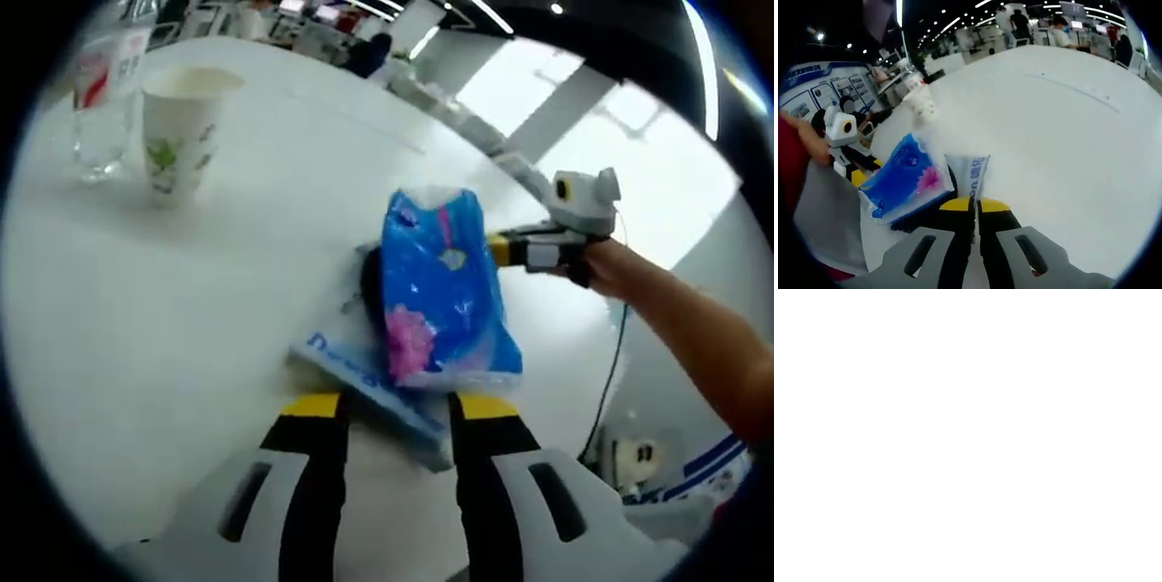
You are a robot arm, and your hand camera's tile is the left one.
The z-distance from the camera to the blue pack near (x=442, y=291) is 14.6 cm.
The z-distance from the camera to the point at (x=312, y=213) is 19.2 cm.
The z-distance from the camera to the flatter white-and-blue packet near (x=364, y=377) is 12.8 cm.
